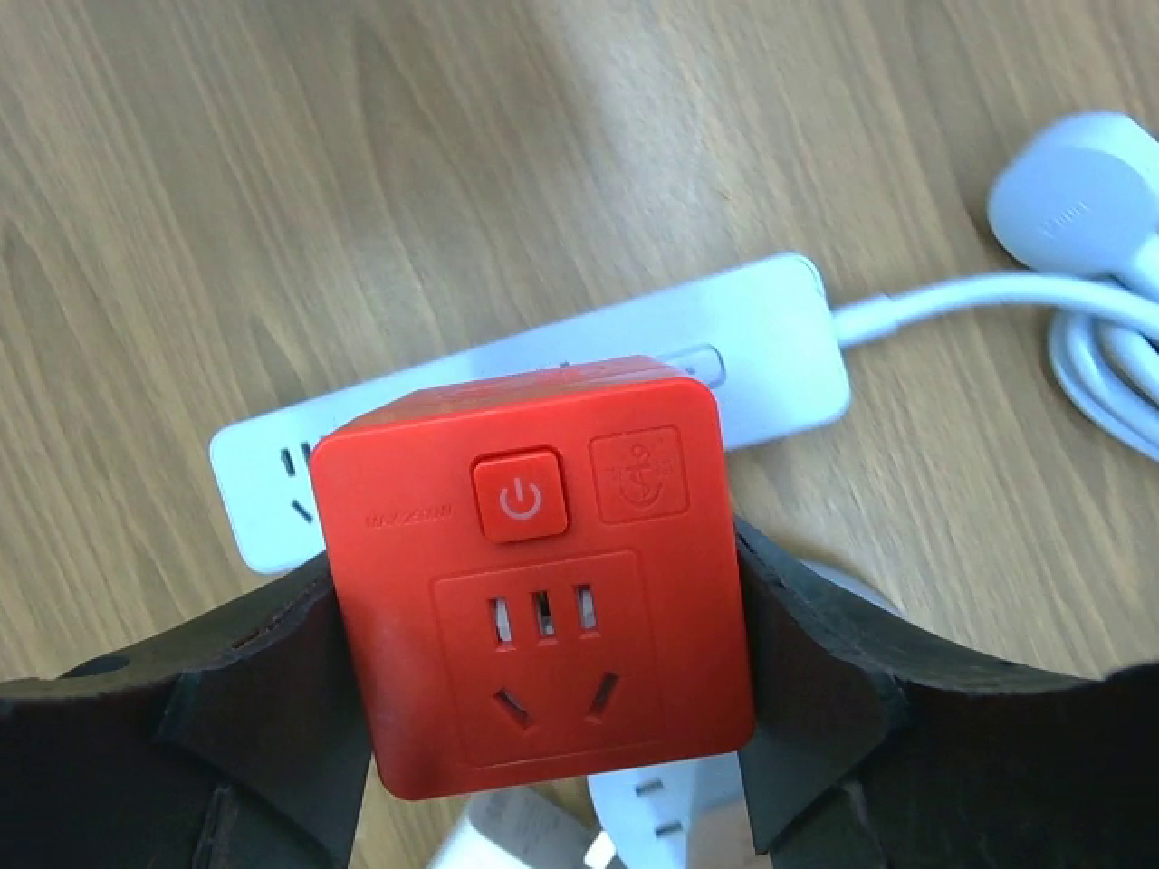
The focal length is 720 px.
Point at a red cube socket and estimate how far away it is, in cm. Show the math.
Position in the image: (529, 525)
Endpoints: (341, 609), (734, 544)
Size in pixels = sqrt((734 - 341)^2 + (609 - 544)^2) = 398 px
Actual size: about 5.8 cm
Distance = focal length * actual size / size in pixels = 720 * 5.8 / 398 = 10.5 cm
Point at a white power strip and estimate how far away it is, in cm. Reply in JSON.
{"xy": [747, 330], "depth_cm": 17.9}
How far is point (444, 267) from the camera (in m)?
0.216
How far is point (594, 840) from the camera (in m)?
0.219
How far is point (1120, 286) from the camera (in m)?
0.176
